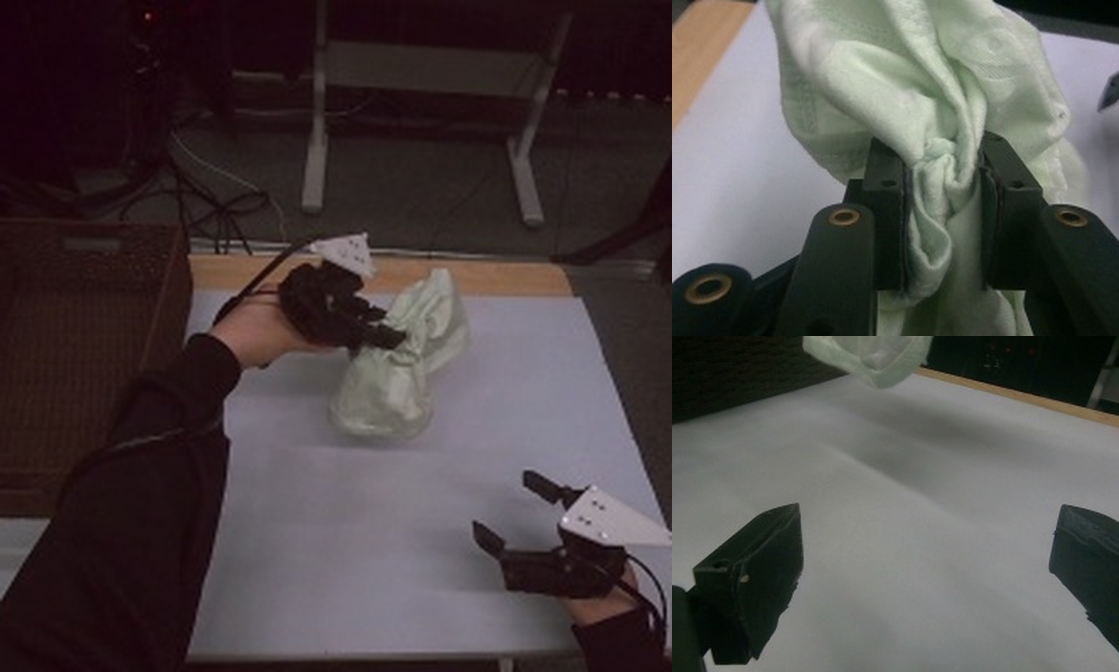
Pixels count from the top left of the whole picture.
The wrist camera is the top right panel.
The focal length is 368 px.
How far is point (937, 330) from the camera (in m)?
0.093
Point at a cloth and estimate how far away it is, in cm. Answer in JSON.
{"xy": [915, 115], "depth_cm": 9.7}
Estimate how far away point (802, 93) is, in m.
0.112
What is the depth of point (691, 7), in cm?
46.6
